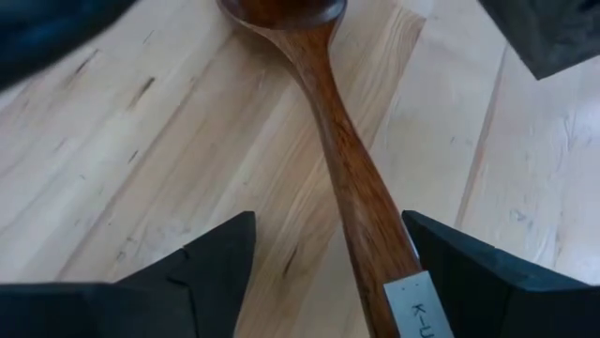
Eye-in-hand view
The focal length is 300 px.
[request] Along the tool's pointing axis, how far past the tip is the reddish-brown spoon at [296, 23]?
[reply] 4 cm
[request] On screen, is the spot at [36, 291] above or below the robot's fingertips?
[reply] below
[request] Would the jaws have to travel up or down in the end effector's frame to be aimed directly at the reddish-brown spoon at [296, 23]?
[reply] up
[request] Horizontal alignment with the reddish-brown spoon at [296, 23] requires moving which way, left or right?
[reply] left
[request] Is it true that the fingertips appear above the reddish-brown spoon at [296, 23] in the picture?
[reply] no
